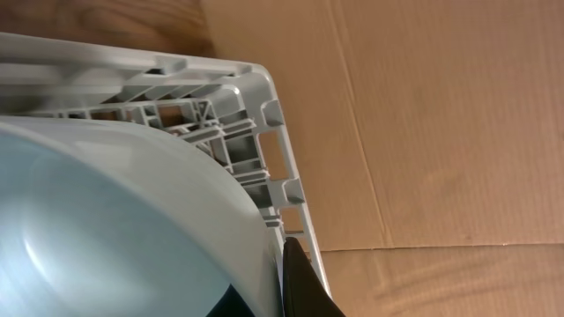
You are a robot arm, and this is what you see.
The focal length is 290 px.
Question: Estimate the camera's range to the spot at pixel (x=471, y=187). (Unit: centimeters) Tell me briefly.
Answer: Depth: 32.3 centimetres.

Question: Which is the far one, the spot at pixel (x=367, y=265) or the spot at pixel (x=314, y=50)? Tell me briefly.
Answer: the spot at pixel (x=367, y=265)

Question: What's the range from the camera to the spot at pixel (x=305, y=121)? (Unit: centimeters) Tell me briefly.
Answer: Around 38.4 centimetres.

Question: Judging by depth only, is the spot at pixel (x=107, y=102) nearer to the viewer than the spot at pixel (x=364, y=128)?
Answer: yes

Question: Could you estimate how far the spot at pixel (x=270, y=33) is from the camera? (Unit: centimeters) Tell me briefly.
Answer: 36.8 centimetres.

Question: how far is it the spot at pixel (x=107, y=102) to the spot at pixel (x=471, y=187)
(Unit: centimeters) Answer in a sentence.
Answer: I'd say 38.0 centimetres.

